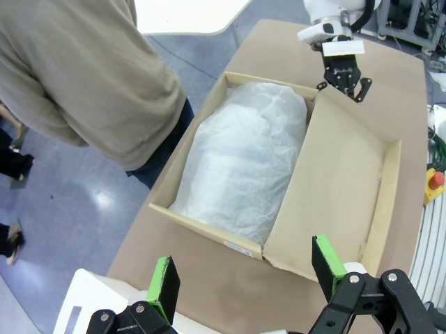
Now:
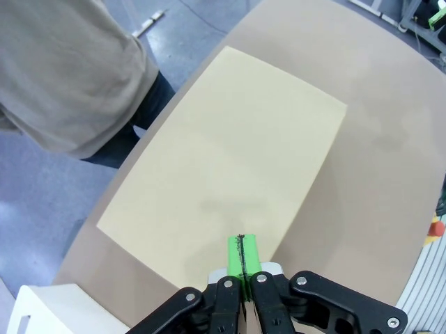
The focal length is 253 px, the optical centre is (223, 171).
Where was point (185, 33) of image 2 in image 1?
[190, 87]
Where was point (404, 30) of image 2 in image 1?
[383, 37]
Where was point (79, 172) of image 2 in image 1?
[112, 226]
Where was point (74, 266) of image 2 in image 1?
[124, 267]
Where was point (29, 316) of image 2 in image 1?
[80, 307]
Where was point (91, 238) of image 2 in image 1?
[139, 239]
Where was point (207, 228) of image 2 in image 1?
[233, 188]
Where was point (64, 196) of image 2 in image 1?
[100, 250]
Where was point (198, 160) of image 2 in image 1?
[219, 145]
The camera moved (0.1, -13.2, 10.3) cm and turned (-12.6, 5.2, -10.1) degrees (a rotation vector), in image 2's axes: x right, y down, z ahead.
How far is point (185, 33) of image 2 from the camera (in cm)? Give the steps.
Same point in image 1: (190, 87)
Lens distortion: too large to triangulate
Depth by eye ≈ 162.7 cm
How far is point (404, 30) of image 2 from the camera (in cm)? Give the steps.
Same point in image 1: (383, 37)
Lens distortion: too large to triangulate
Depth by eye ≈ 152.2 cm
